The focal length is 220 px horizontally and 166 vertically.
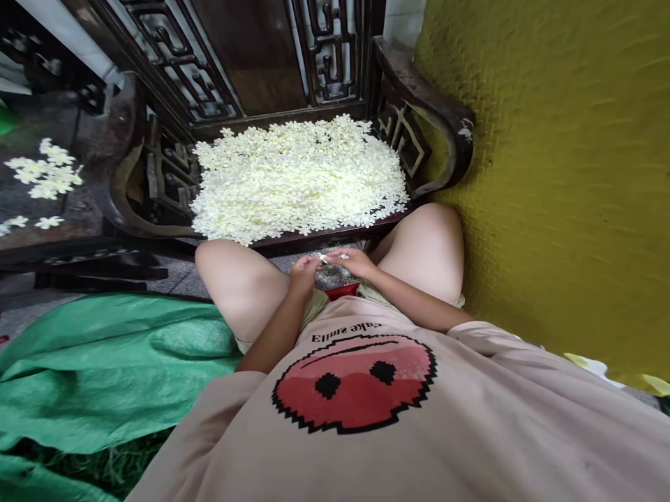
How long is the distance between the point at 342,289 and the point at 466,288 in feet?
0.96

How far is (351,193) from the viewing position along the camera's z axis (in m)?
0.54

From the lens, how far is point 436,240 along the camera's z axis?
1.398 feet

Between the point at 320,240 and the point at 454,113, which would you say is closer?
the point at 454,113

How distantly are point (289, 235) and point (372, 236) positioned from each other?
0.38 m

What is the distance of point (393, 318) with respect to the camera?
14.48 inches

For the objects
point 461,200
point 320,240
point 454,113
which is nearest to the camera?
point 454,113

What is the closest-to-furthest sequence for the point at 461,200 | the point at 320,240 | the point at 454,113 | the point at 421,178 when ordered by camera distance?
1. the point at 454,113
2. the point at 461,200
3. the point at 421,178
4. the point at 320,240

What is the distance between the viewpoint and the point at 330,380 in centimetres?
22.0

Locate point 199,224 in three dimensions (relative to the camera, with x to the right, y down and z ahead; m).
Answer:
(-0.325, -0.083, 0.542)

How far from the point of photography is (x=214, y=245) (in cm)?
44.4

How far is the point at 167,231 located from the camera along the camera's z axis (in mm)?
455

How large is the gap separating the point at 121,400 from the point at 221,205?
602 millimetres

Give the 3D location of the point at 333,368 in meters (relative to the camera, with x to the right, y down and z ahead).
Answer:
(-0.001, 0.174, 0.244)

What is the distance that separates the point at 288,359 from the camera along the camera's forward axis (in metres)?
0.30

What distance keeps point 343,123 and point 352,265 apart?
23.51 inches

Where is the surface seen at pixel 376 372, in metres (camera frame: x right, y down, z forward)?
(0.042, 0.159, 0.215)

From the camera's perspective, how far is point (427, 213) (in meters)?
0.45

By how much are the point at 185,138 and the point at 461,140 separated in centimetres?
71.6

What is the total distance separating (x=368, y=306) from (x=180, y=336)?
1.469 feet

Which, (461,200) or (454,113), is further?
(461,200)

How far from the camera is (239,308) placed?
0.40 m

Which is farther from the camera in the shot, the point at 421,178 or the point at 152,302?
the point at 152,302
